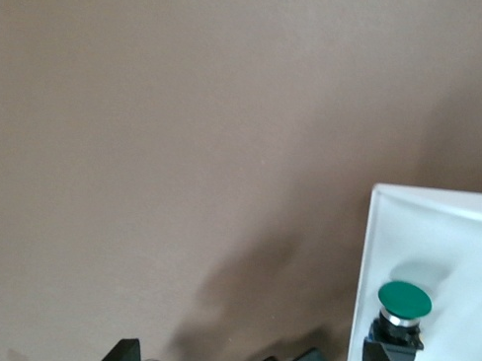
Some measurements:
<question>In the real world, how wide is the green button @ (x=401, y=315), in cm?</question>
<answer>I'd put it at 3.7 centimetres.</answer>
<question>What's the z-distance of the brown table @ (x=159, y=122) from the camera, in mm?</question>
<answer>366 millimetres from the camera.</answer>
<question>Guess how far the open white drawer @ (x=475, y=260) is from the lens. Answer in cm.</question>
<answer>Its depth is about 26.7 centimetres.</answer>
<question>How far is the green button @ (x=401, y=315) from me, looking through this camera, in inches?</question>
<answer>It's 10.7 inches away.</answer>
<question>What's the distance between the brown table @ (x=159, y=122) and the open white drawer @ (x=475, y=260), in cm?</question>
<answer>The distance is about 29.7 centimetres.</answer>
